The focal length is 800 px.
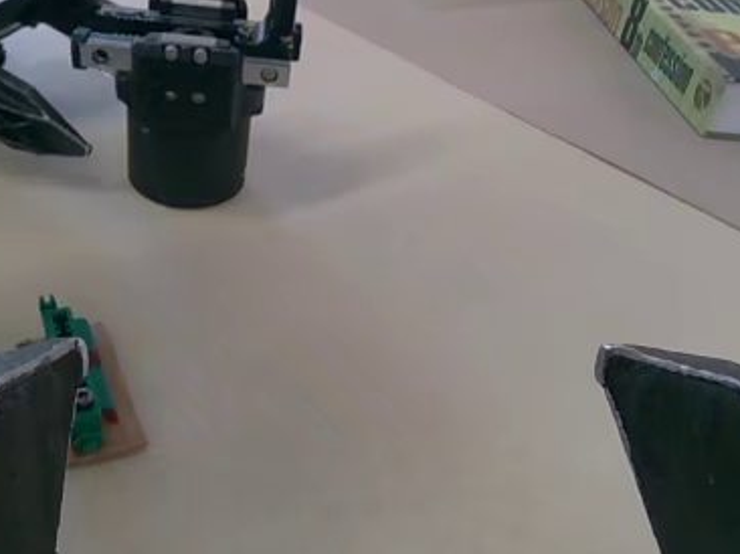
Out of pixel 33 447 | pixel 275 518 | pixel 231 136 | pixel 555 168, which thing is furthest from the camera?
pixel 555 168

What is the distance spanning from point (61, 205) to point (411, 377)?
14.4cm

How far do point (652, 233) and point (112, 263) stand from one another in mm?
219

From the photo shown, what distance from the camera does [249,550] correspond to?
0.625ft

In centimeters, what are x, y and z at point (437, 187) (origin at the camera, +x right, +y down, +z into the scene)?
(2.8, -3.8, 34.4)

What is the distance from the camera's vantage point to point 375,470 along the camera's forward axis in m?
0.217

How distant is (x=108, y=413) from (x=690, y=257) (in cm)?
23.7

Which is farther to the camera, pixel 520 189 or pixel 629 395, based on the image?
pixel 520 189

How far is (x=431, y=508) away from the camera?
21.1 centimetres

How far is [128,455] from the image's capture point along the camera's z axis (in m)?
0.205

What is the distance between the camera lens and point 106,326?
0.242m

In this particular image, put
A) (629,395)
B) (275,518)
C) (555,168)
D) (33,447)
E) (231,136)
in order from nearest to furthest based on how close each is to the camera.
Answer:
(33,447) → (629,395) → (275,518) → (231,136) → (555,168)

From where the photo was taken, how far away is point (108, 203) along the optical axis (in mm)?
293

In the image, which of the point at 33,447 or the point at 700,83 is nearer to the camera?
the point at 33,447

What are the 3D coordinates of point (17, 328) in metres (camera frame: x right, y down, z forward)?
(-0.108, 0.016, 0.234)

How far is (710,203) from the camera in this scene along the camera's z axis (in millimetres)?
372

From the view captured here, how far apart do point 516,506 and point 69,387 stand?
0.150 metres

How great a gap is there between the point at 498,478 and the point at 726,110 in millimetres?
281

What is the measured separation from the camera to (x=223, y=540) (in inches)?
7.52

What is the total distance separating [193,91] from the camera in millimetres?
272

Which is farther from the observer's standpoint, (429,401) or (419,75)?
(419,75)

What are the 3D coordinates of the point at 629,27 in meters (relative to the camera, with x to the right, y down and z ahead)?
(0.161, -0.155, 0.510)

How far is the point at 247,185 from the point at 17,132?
0.300 feet
